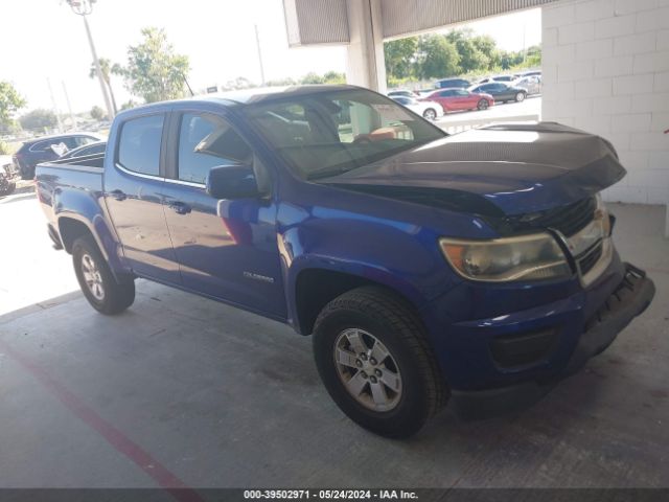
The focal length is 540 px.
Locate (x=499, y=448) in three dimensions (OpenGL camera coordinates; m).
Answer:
(0.84, -1.00, -2.73)

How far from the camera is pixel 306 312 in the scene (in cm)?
315

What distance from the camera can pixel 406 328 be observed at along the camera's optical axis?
8.23 ft

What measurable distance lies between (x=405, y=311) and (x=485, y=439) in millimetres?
870

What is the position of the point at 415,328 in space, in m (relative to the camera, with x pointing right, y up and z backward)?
(0.38, -0.37, -2.52)

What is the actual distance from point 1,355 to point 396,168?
390 cm

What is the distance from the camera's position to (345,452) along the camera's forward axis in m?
2.84

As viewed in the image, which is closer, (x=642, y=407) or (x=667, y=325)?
(x=642, y=407)

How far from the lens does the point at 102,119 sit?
7100 centimetres

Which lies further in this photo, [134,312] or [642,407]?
[134,312]

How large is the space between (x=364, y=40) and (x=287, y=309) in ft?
25.2

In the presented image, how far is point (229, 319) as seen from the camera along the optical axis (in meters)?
4.80

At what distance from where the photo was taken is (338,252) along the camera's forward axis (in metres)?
2.68

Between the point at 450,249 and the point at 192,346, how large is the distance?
8.88 feet

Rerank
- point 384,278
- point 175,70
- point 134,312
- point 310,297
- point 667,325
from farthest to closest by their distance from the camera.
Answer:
point 175,70 → point 134,312 → point 667,325 → point 310,297 → point 384,278

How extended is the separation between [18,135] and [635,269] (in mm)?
59046

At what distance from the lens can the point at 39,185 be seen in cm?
543

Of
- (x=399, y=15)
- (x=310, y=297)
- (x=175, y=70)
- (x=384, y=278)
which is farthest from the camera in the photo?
(x=175, y=70)

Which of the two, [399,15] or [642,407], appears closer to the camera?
[642,407]

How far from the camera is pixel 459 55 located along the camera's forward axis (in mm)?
55938

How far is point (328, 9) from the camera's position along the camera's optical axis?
9430 millimetres

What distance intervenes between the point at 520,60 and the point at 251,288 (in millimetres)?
70896

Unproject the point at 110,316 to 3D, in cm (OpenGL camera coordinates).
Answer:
(-219, -64, -525)
